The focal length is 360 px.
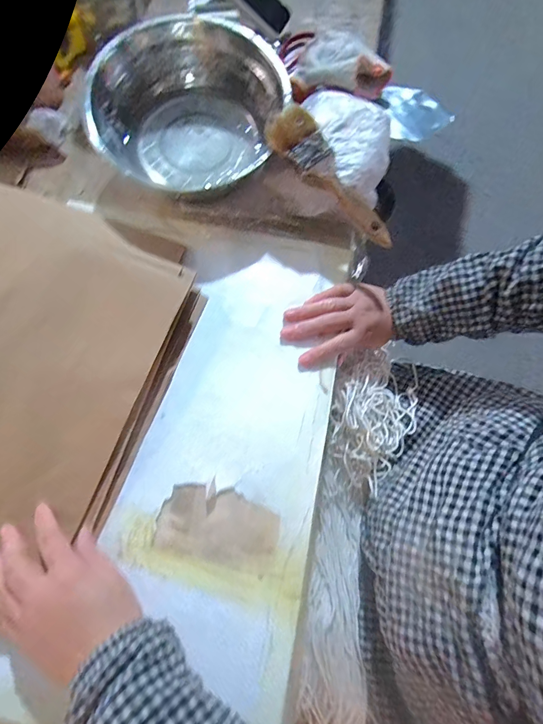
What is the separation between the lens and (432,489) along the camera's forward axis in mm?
340

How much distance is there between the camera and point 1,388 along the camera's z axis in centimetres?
35.7

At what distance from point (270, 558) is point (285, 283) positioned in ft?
0.976

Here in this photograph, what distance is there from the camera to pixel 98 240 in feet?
1.296

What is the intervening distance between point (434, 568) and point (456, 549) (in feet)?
0.084

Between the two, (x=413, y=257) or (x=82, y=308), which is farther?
(x=413, y=257)

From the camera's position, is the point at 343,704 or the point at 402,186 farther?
the point at 402,186

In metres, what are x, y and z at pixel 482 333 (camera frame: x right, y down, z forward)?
(0.230, -0.031, 0.394)

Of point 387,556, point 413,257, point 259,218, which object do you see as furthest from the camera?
point 413,257

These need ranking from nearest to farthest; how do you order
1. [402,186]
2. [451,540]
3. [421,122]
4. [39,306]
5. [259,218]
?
[451,540] → [39,306] → [259,218] → [421,122] → [402,186]

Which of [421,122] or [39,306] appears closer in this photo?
[39,306]

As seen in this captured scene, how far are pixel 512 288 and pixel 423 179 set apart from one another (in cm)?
112.7

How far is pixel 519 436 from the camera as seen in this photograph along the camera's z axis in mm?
340

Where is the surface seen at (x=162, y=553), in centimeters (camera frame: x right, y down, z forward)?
(-10.4, 18.2, 34.4)

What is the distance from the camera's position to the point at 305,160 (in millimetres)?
396

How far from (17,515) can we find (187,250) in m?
0.332

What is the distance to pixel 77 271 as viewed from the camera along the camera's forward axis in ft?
1.278

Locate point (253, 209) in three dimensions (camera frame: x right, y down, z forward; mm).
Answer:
(-22, -192, 454)

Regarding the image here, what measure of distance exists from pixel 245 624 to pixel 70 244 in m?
0.420

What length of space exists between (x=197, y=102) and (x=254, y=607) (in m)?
0.613

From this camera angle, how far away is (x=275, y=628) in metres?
0.329

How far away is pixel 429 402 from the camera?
448 millimetres

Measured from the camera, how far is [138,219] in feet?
1.524
